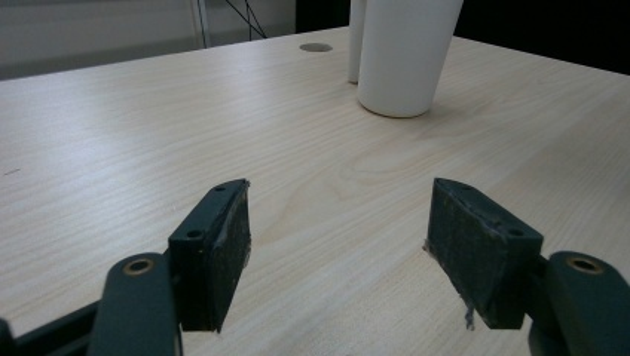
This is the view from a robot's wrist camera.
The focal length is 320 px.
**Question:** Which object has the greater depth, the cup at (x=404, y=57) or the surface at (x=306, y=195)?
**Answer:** It would be the cup at (x=404, y=57).

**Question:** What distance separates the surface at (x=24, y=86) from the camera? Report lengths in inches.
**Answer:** Its depth is about 12.6 inches.

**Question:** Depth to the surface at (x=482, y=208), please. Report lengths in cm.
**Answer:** Approximately 8.1 centimeters.

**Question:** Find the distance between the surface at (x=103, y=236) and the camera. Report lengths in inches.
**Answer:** 6.5 inches from the camera.

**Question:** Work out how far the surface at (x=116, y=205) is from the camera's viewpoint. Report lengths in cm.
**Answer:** Around 18.5 centimeters.

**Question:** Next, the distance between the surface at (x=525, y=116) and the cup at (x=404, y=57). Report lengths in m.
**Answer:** The distance is about 0.143 meters.

